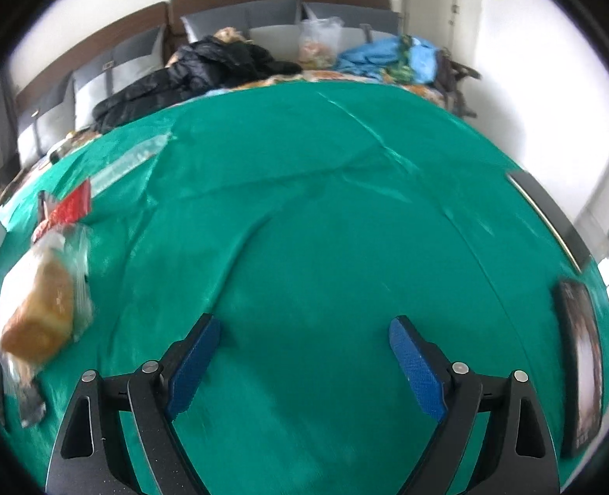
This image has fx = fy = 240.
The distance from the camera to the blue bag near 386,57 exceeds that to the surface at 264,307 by 77.8 centimeters.
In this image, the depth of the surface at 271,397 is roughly 9.5 centimeters.
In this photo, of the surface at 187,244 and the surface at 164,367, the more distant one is the surface at 187,244.
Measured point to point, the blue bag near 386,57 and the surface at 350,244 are 130.2 centimeters apart.
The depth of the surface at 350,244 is 15.0 centimeters.
